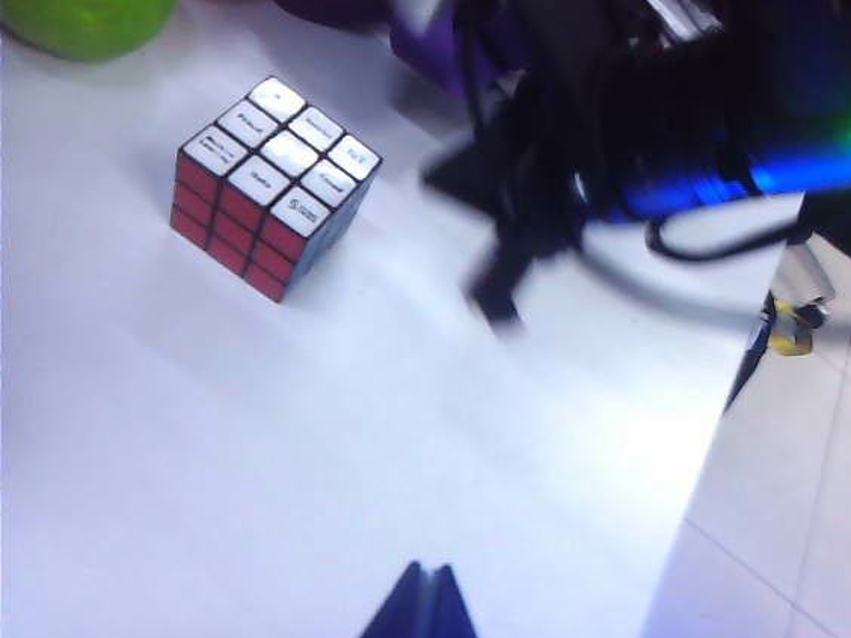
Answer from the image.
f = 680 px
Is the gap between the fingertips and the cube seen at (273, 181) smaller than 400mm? Yep
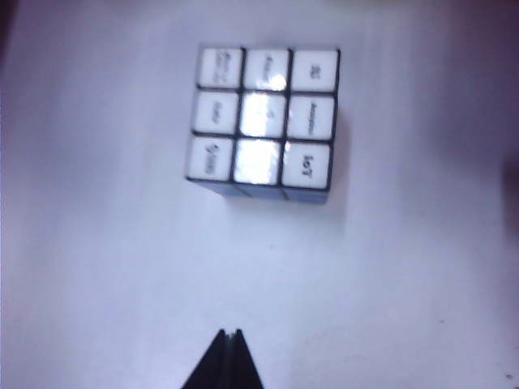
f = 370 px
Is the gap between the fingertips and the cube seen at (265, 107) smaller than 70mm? Nope
